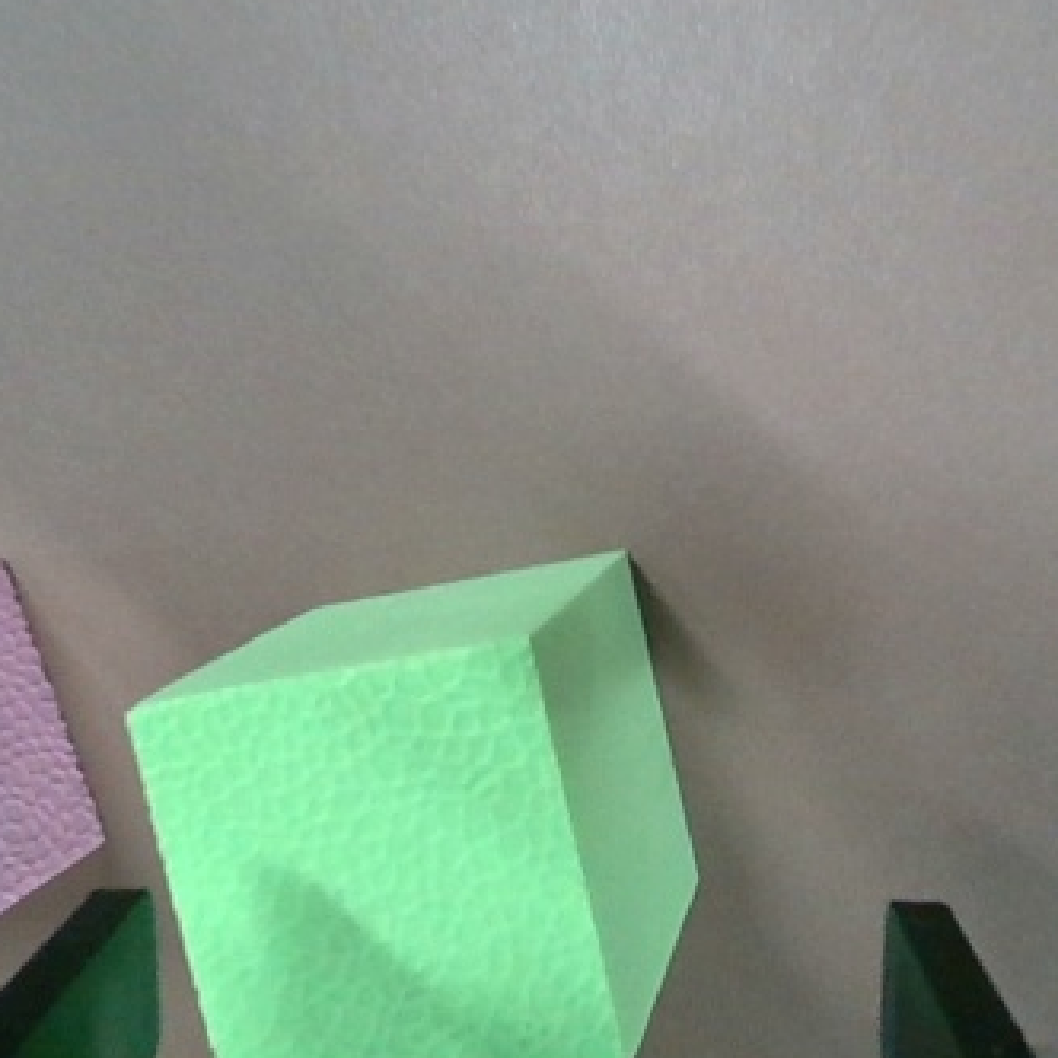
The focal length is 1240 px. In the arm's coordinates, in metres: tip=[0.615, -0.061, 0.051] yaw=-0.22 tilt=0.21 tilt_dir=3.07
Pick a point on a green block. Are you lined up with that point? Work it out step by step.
Green block: pixel (415, 833)
Going straight down, the gripper lands at: (522, 961)
Offset right in the image ≈ -0.013 m
Offset up in the image ≈ 0.019 m
Image right, in the arm's axes = (cos(yaw), sin(yaw)) = (cos(-0.22), sin(-0.22)) = (0.976, -0.218)
Image up, in the arm's axes = (-sin(yaw), cos(yaw)) = (0.218, 0.976)
Move = offset right × image right + offset up × image up = -0.013 × (0.976, -0.218) + 0.019 × (0.218, 0.976) = (-0.009, 0.021) m
Goal = tip + move = (0.615, -0.061) + (-0.009, 0.021) = (0.606, -0.040) m
Distance to move = √((-0.009)² + 0.021²) = 0.023 m
Lined up (within 0.02 m)? 0.023 ≥ 0.02, so no
